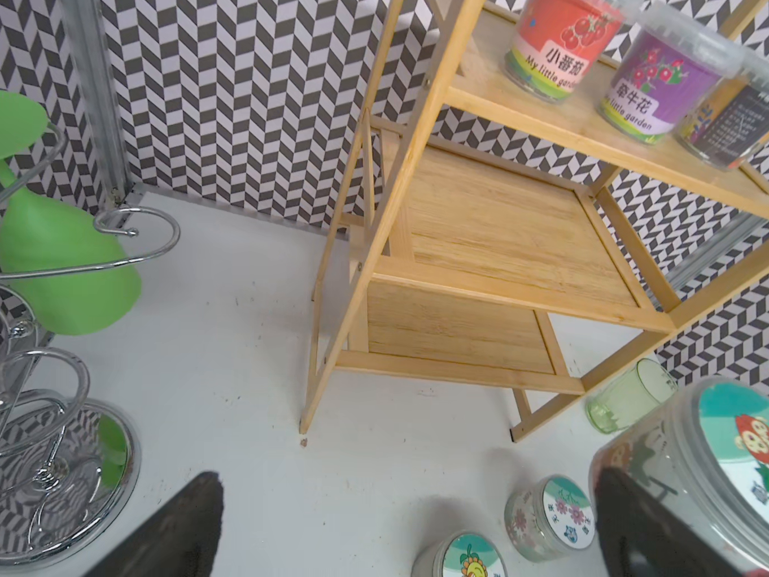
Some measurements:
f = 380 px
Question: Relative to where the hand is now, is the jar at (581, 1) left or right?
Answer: Right, I think.

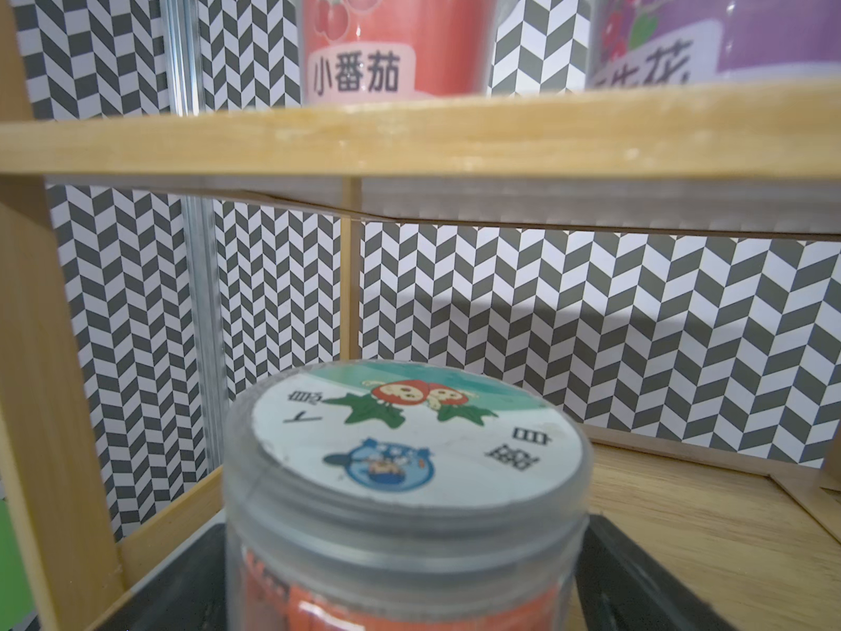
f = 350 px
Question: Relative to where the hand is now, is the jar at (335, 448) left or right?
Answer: Left, I think.

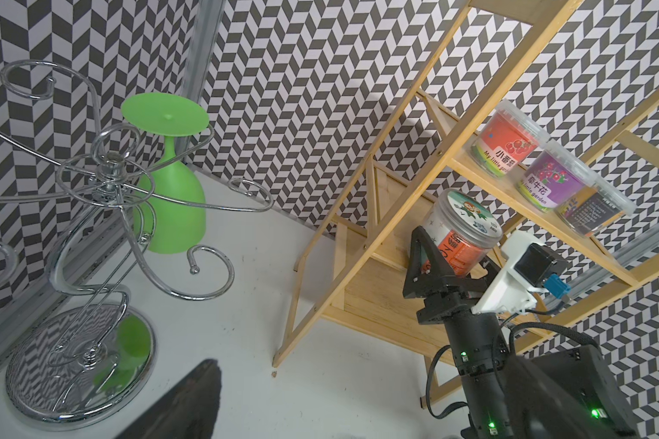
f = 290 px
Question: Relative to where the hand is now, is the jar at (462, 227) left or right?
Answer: Right, I think.

